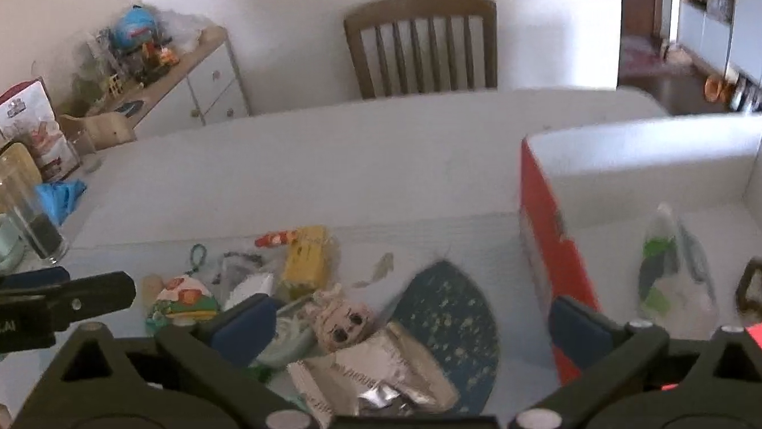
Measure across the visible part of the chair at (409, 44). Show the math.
Real size ≈ 43.9 cm
Edges: (348, 50), (497, 37)
Apparent size = √((497 - 348)² + (50 - 37)²) = 150 px
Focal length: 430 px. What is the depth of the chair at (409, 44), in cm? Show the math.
Depth = focal length × real size / apparent size = 430 × 43.9 / 150 = 125.8 cm
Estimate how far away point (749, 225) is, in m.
0.349
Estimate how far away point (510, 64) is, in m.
1.303
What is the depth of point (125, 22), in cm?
102.6
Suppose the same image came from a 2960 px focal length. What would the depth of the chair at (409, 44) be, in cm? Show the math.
Depth = focal length × real size / apparent size = 2960 × 43.9 / 150 = 866.3 cm
